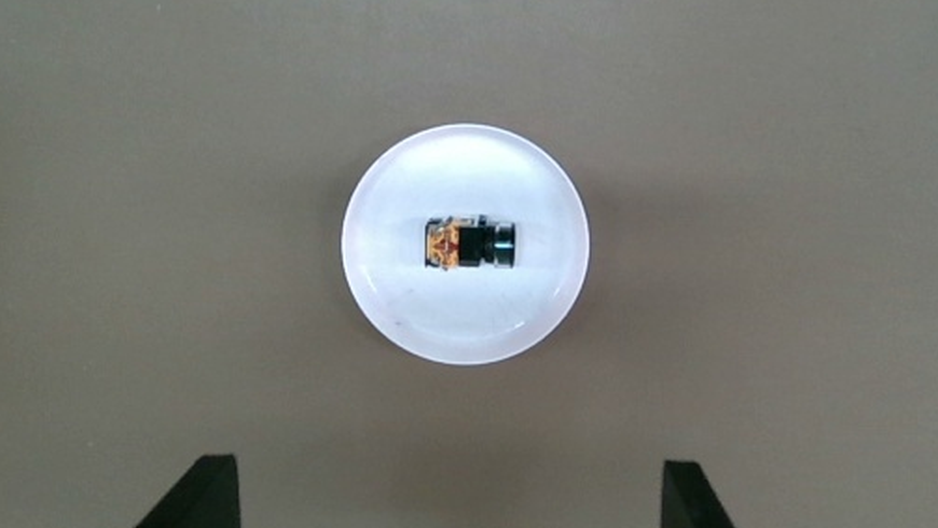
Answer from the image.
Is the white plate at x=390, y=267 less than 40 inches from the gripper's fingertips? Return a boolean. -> True
